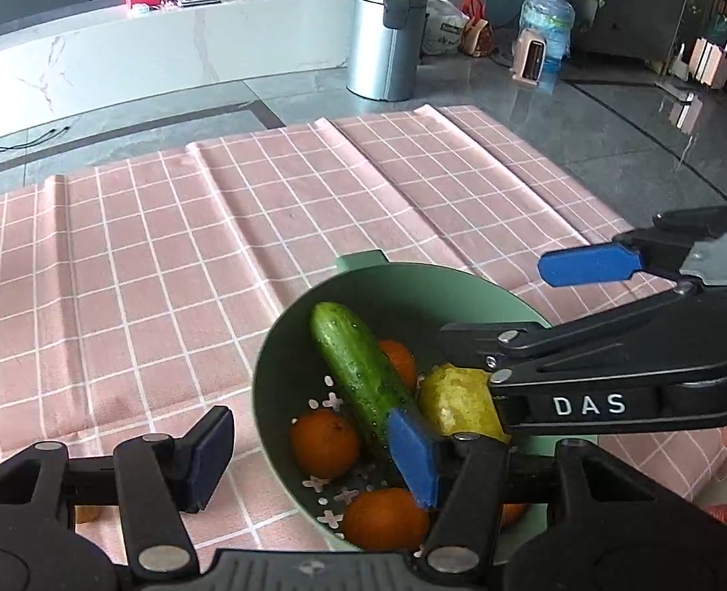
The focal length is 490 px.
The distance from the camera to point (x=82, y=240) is 40.5 centimetres.
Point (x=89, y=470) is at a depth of 7.8 centimetres.
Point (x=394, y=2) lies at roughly 134.1 centimetres from the camera.
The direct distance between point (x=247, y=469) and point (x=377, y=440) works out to 8.5 centimetres.
